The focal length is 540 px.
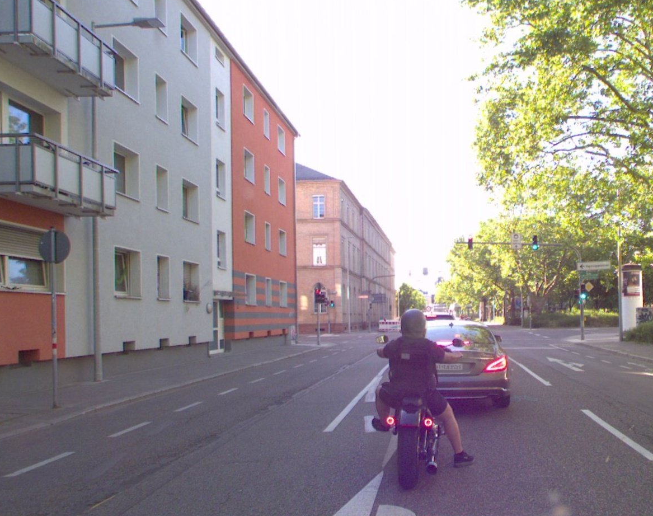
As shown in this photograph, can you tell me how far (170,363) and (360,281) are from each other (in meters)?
42.9

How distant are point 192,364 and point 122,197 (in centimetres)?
559

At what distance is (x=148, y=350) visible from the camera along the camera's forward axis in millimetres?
17289

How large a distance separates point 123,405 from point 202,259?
988 cm

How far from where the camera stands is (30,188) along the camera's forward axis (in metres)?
11.4

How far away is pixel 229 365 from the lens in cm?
1810

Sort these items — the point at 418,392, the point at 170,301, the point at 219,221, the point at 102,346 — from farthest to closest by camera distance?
the point at 219,221, the point at 170,301, the point at 102,346, the point at 418,392

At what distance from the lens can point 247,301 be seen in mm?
25548

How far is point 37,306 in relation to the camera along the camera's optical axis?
12.8 m

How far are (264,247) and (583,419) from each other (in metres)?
21.7

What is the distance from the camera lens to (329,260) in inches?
1959

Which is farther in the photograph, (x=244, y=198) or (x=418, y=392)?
(x=244, y=198)

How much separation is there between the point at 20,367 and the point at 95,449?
6194mm

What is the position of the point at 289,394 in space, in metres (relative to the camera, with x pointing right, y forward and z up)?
(-0.67, 11.40, -2.80)

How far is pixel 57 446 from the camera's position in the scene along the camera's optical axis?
24.9 ft

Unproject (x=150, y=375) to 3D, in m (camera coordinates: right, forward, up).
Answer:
(-4.53, 15.55, -3.16)

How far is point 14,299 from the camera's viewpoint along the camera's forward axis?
40.3 feet

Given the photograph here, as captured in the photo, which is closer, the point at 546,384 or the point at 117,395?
the point at 546,384

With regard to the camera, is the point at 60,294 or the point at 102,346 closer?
the point at 60,294

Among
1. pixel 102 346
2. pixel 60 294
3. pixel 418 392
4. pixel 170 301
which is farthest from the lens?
pixel 170 301

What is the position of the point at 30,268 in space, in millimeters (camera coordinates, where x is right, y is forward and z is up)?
(-6401, 13780, -322)

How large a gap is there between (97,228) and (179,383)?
424cm

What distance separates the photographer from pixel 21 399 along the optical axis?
38.0 feet
